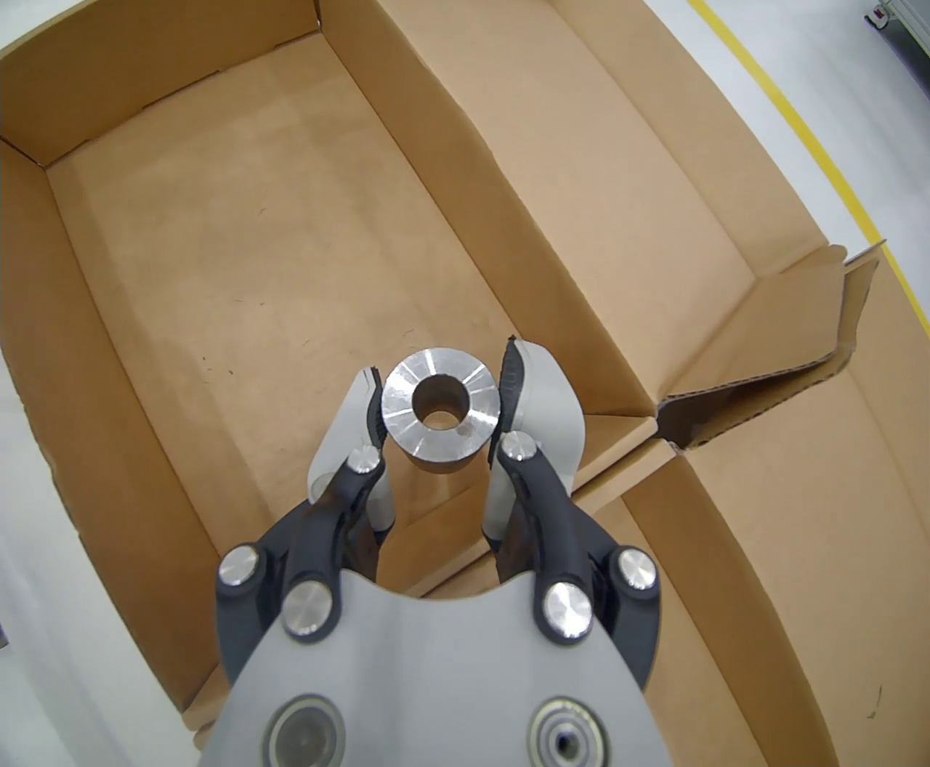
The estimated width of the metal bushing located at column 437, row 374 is 0.037 meters.
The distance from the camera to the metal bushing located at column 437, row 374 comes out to 0.113 meters.
